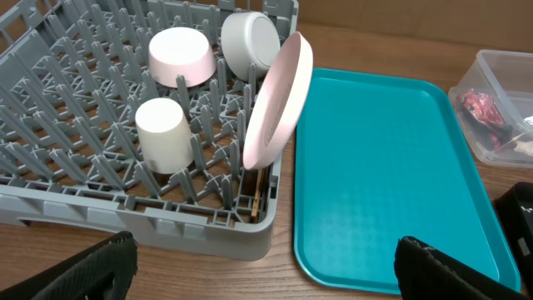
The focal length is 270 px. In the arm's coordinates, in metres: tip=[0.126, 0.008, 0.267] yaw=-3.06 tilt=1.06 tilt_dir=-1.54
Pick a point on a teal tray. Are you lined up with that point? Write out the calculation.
Teal tray: at (384, 182)
Spot straight below the gripper: below the image
Error right in the image ≈ 0.214 m
Error up in the image ≈ 0.179 m
Image right, in the arm's axes = (cos(yaw), sin(yaw)) = (cos(-3.06), sin(-3.06)) = (-0.997, -0.082)
Image up, in the arm's axes = (-sin(yaw), cos(yaw)) = (0.082, -0.997)
Move = error right × image right + error up × image up = 0.214 × (-0.997, -0.082) + 0.179 × (0.082, -0.997) = (-0.199, -0.196) m
New position = tip + move = (0.126, 0.008) + (-0.199, -0.196) = (-0.073, -0.188) m
Distance to move = √((-0.199)² + (-0.196)²) = 0.279 m
Lined up (within 0.02 m)? 0.279 ≥ 0.02, so no
